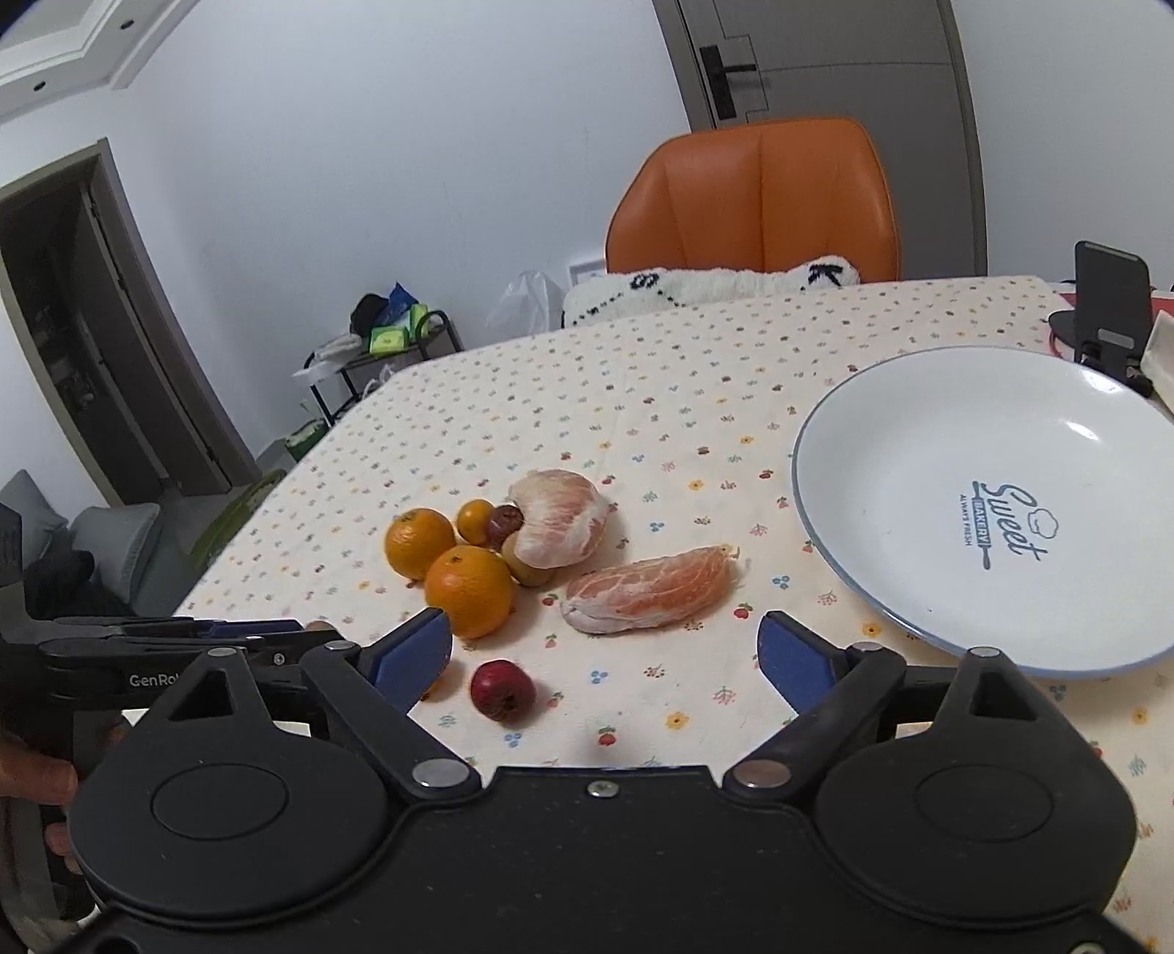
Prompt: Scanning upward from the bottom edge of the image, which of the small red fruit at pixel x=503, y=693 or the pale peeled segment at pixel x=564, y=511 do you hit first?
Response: the small red fruit

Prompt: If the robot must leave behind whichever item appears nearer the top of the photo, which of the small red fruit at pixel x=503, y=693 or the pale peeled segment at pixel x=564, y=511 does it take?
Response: the small red fruit

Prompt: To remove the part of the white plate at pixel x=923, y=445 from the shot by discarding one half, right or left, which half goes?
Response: right

